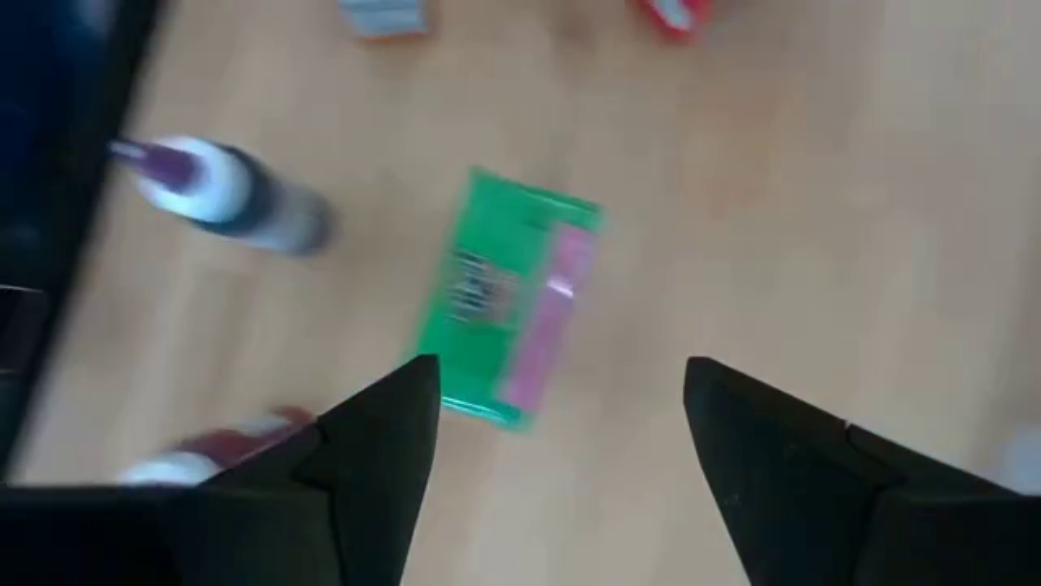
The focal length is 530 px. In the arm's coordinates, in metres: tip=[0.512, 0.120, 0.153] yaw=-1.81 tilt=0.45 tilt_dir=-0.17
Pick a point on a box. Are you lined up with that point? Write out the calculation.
Box: pixel (513, 301)
Going straight down, the gripper lands at: (560, 368)
Offset right in the image ≈ -0.013 m
Offset up in the image ≈ 0.019 m
Image right, in the arm's axes = (cos(yaw), sin(yaw)) = (cos(-1.81), sin(-1.81)) = (-0.237, -0.972)
Image up, in the arm's axes = (-sin(yaw), cos(yaw)) = (0.972, -0.237)
Move = offset right × image right + offset up × image up = -0.013 × (-0.237, -0.972) + 0.019 × (0.972, -0.237) = (0.022, 0.008) m
Goal = tip + move = (0.512, 0.120) + (0.022, 0.008) = (0.534, 0.128) m
Length of the move = √(0.022² + 0.008²) = 0.023 m
Lined up (within 0.02 m)? 0.023 ≥ 0.02, so no
